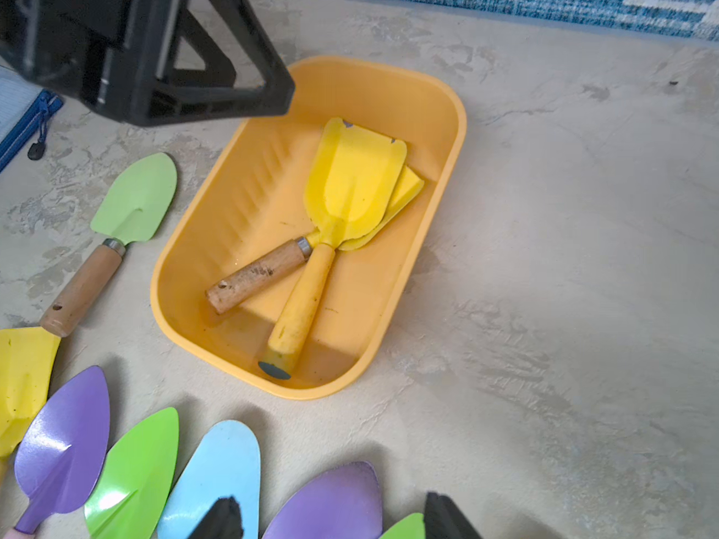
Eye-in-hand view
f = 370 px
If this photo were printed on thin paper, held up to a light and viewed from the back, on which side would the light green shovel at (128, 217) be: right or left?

right

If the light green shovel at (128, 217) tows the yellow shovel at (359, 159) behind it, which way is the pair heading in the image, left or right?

left

